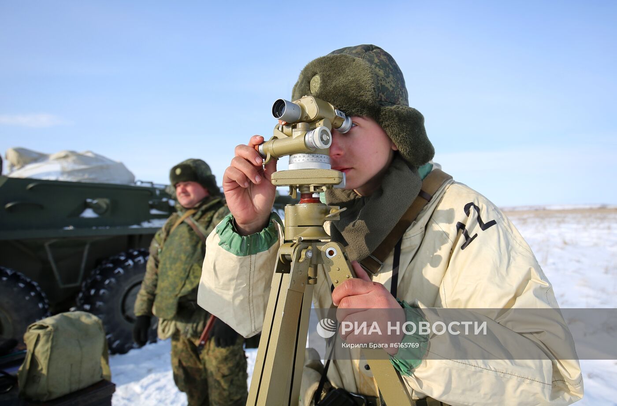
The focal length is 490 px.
(1) How far does the camera sit from point (477, 320)? Give it in m. No need to be exact.
Solution: 1.0 metres
(2) I need to know which of point (45, 209) and the canvas bag on ground is farther from the camera.
Solution: point (45, 209)
(3) What's the range from the camera to the shoulder strap @ (405, 221)? Give it in m. No need to be exact.
Solution: 1.2 metres
(4) Depth of point (554, 324) from the viewer? Give it in m. No need to be exact.
Solution: 1.0 metres
(5) Of the camouflage uniform jacket @ (179, 267) and point (4, 214), which lies nearer to the camera?
Solution: the camouflage uniform jacket @ (179, 267)
